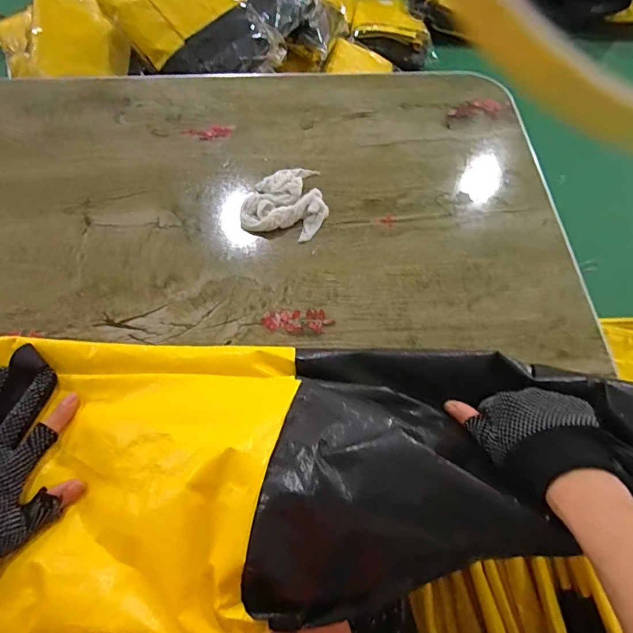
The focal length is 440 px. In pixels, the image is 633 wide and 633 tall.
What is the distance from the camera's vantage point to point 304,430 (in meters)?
0.349

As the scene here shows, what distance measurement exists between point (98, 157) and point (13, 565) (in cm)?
43.8

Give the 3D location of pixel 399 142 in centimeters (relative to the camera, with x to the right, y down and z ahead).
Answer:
(10.9, -22.9, 57.9)

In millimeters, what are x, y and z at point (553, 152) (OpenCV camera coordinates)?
(784, -542, 1454)

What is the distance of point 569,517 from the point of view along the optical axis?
0.319 metres

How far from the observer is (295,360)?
16.46 inches

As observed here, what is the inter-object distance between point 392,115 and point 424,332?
33.0cm

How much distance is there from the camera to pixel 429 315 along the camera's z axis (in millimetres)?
480

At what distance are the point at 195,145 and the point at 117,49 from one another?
49.0cm

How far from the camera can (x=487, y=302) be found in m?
0.490

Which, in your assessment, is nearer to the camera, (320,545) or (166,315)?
(320,545)

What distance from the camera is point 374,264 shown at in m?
0.502

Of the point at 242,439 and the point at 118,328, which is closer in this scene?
the point at 242,439

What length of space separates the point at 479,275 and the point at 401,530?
0.976 feet

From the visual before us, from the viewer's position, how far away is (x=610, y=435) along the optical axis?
36.7cm

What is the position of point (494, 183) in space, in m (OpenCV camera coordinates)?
(0.227, -0.169, 0.562)

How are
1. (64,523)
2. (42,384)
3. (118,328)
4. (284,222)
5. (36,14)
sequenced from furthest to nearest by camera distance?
(36,14) > (284,222) > (118,328) > (42,384) > (64,523)

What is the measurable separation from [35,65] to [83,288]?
705 mm

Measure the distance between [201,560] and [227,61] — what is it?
2.864ft

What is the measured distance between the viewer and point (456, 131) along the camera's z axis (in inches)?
23.57

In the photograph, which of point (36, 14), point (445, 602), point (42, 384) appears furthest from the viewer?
point (36, 14)

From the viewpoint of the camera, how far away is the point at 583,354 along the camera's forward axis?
0.468m

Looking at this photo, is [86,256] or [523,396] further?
[86,256]
